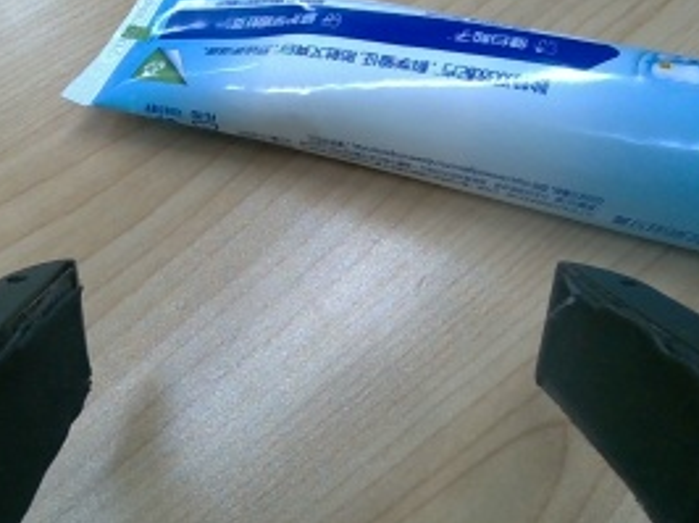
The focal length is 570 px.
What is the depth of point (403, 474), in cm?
11.7
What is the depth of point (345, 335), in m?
0.129
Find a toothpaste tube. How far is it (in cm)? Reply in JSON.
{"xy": [666, 148], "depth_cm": 11.2}
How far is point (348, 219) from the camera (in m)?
0.141
